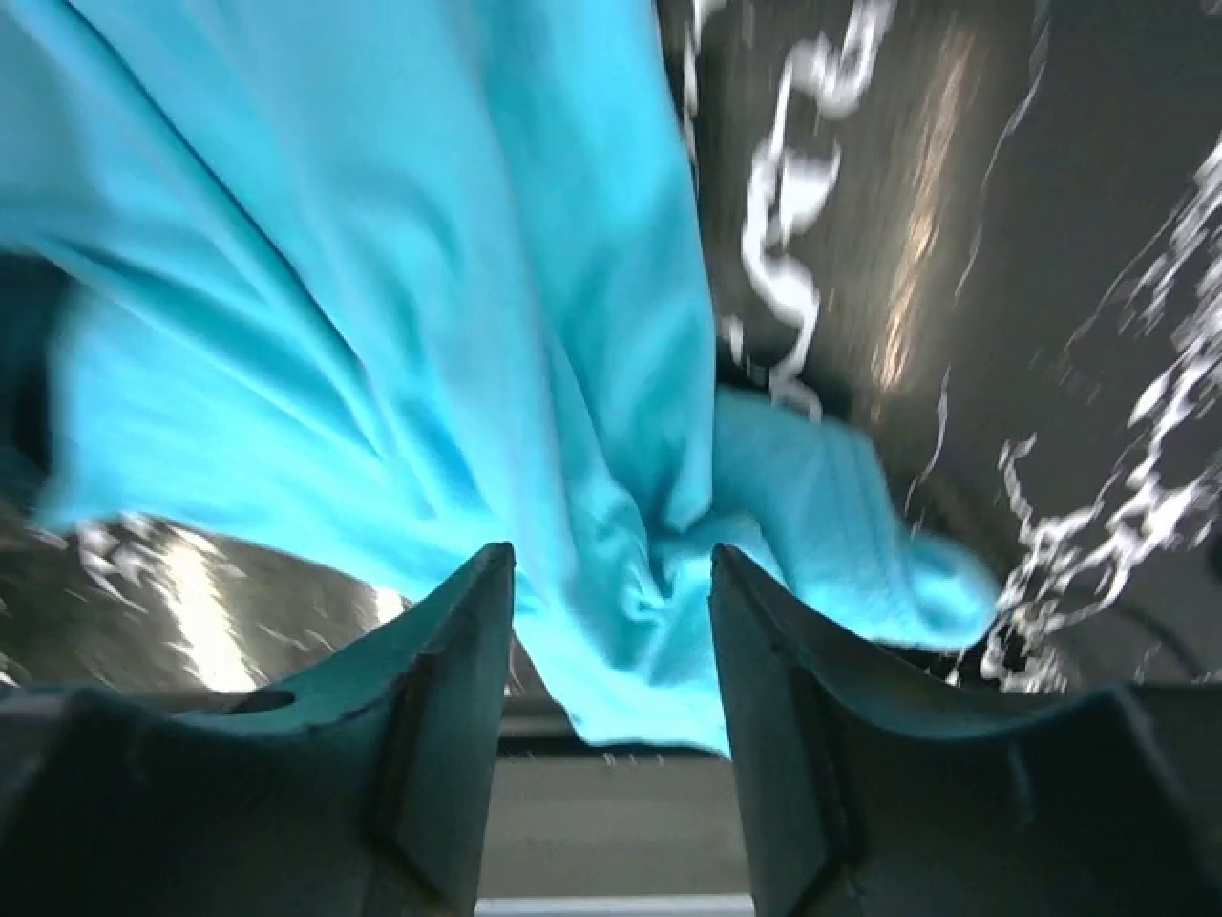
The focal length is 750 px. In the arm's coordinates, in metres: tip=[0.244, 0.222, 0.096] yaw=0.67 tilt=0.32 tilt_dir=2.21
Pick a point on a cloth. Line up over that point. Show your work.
Cloth: at (325, 377)
Going straight down, the gripper lands at: (609, 432)
Error right in the picture ≈ -0.080 m
Error up in the picture ≈ 0.006 m
Picture right, in the arm's axes = (cos(yaw), sin(yaw)) = (cos(0.67), sin(0.67)) = (0.784, 0.621)
Picture up, in the arm's axes = (-sin(yaw), cos(yaw)) = (-0.621, 0.784)
Move = error right * picture right + error up * picture up = -0.080 * (0.784, 0.621) + 0.006 * (-0.621, 0.784) = (-0.066, -0.045) m
Target = tip + move = (0.244, 0.222) + (-0.066, -0.045) = (0.178, 0.177) m
Distance to move = sqrt((-0.066)^2 + (-0.045)^2) = 0.080 m
Lined up before the move (within 0.02 m)? 0.080 >= 0.02, so no
